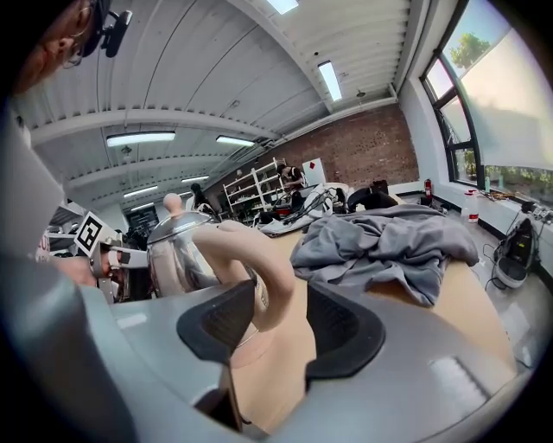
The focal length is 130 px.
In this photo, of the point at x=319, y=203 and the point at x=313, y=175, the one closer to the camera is the point at x=319, y=203.
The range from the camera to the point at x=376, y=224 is 28 centimeters.
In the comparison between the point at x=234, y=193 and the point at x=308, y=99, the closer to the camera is the point at x=308, y=99.
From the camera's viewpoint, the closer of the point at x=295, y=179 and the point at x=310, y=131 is the point at x=295, y=179.
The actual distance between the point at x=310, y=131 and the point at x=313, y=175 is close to 149 centimeters.
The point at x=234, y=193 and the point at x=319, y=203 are 447 centimeters apart.
